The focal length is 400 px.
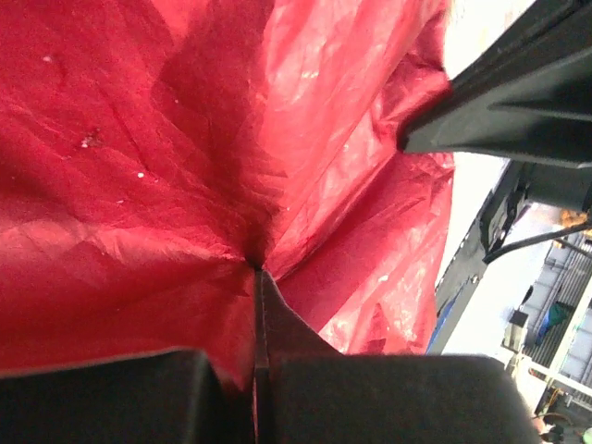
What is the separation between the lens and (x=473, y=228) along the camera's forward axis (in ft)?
1.325

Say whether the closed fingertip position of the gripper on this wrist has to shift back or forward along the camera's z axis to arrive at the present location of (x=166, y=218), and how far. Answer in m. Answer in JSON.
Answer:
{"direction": "back", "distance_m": 0.021}

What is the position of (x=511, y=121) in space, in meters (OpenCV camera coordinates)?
(0.091, -0.043, 0.178)

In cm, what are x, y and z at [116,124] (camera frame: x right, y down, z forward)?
(-5.0, -2.7, 10.6)

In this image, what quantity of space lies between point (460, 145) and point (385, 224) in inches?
1.93

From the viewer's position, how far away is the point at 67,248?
108 millimetres

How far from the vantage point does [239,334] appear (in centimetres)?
8.5

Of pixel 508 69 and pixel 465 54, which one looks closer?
pixel 508 69

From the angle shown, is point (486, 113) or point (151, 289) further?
point (486, 113)

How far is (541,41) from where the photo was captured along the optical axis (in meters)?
0.161

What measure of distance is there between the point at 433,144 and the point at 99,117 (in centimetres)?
13.9

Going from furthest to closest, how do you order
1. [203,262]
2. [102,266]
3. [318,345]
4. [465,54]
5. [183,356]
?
[465,54]
[203,262]
[102,266]
[318,345]
[183,356]

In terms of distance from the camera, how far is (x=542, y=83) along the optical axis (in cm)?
16.3

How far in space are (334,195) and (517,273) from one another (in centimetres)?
64.9

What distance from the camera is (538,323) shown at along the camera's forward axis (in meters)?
3.417

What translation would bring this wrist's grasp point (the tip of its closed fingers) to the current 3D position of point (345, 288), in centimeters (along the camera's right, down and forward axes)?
(3.5, 0.9, 1.6)

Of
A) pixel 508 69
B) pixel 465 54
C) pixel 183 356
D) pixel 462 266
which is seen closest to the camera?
pixel 183 356

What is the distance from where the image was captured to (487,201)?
1.370 ft

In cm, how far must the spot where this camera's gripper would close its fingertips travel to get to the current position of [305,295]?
2.7

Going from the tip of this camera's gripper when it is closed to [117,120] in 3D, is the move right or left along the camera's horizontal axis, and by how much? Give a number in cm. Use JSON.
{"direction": "left", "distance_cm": 3.4}

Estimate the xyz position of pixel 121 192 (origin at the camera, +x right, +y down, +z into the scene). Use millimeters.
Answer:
(-52, -9, 115)

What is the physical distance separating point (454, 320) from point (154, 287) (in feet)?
1.382

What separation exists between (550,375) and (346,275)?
375.3 centimetres

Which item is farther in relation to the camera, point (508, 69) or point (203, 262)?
point (508, 69)

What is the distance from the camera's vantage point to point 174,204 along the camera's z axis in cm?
12.7

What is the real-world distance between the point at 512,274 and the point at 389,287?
56.7 cm

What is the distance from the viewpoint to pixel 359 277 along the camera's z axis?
0.550 ft
